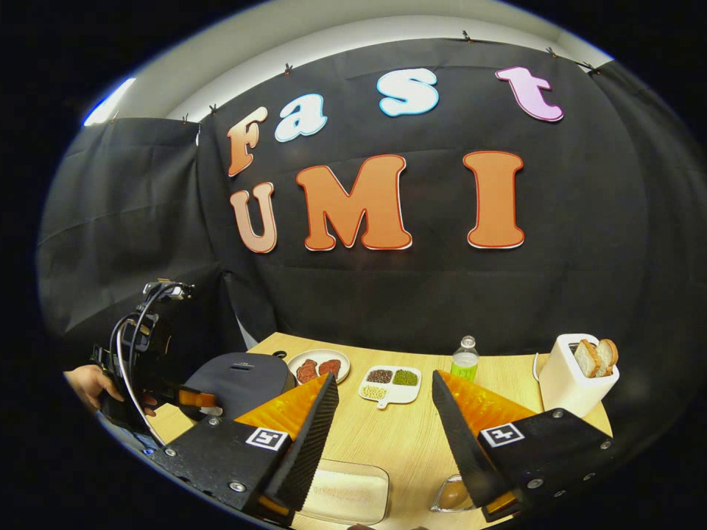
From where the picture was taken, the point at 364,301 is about 751mm away.
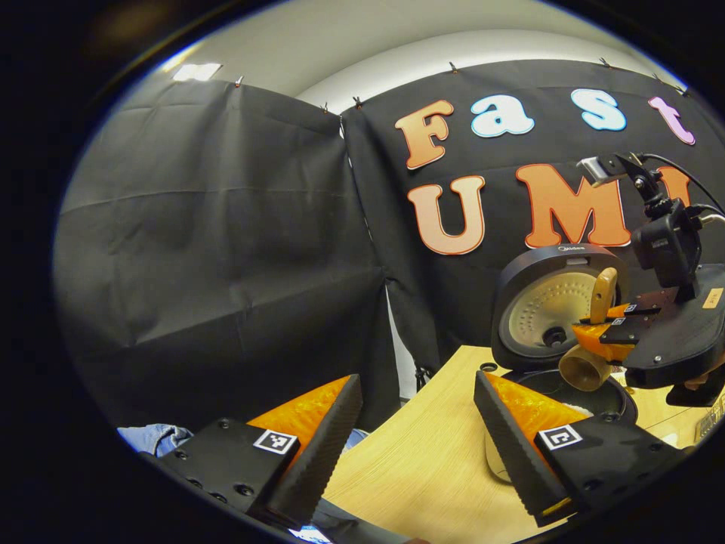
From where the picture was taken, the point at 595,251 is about 195mm away.
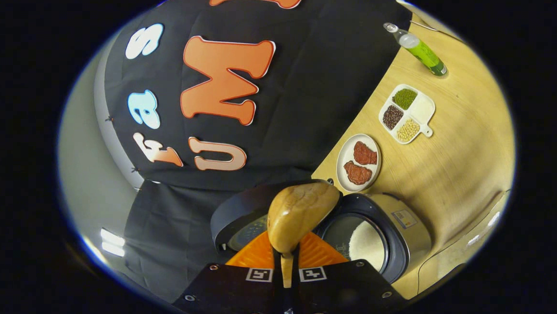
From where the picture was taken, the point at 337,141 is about 613mm away.
